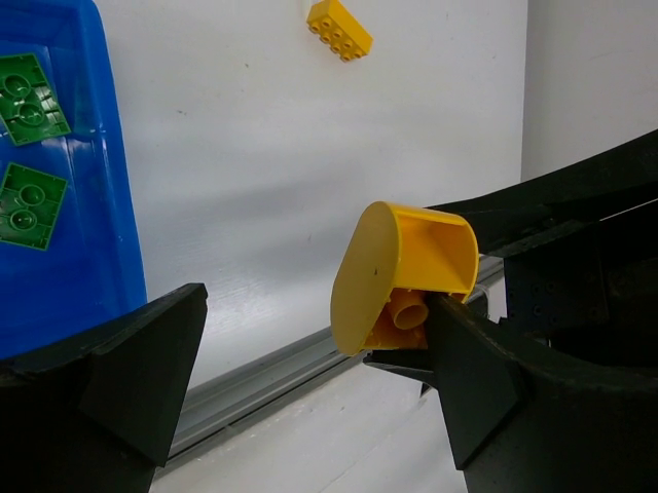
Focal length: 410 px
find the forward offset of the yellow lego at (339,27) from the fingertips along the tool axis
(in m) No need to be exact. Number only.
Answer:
0.33
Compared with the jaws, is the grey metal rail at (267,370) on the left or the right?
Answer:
left
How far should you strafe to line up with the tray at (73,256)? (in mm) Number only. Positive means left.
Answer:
174
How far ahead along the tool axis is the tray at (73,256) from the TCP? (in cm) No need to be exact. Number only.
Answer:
9
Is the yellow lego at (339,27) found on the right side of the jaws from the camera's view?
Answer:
yes
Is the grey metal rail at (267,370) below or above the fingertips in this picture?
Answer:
below
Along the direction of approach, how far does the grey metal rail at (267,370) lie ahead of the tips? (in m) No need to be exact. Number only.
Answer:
0.09
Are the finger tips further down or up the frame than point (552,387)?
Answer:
up
